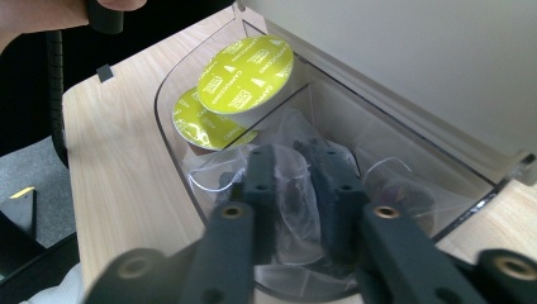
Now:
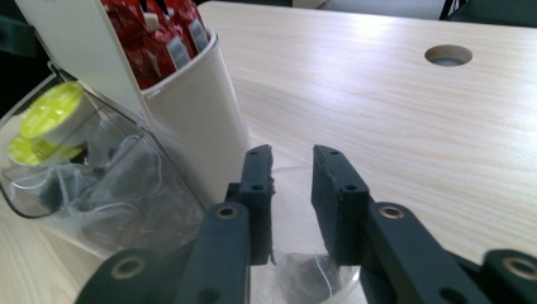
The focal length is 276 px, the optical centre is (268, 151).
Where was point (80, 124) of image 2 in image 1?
[280, 105]
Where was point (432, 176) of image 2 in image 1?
out of view
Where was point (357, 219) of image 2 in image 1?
on the gripper
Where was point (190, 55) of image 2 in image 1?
out of view
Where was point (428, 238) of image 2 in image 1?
on the gripper
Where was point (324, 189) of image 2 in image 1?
on the gripper
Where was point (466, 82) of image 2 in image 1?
out of view
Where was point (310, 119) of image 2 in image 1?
out of view
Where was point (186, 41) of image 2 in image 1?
out of view
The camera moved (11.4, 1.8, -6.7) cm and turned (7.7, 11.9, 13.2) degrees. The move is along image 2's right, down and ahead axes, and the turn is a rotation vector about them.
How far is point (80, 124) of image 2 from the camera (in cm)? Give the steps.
Same point in image 1: (280, 105)
Lens distortion: small
Without the rotation = (280, 105) rotated by (-7.7, -11.9, -13.2) degrees = (216, 147)
Disparity in x = 216 − 80 = 136 px
Pixels from centre = 216 − 268 = -52 px
Depth = (focal length × move right − pixels from centre × move ahead) / disparity = (276 × 11.4 − (-52) × (-6.7)) / 136 = (3146.4 − 348.4) / 136 = 2798 / 136 = 20.6 cm
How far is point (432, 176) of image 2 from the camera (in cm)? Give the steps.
Same point in image 1: out of view, so can't triangulate
Depth by eye ≈ 22.9 cm
